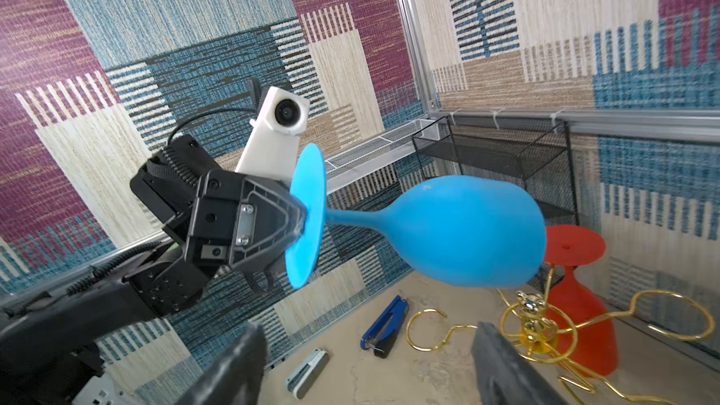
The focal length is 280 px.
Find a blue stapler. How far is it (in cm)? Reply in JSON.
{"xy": [380, 335], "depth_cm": 67.0}
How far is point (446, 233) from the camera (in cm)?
18.1
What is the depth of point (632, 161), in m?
0.47
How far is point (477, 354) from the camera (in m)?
0.09
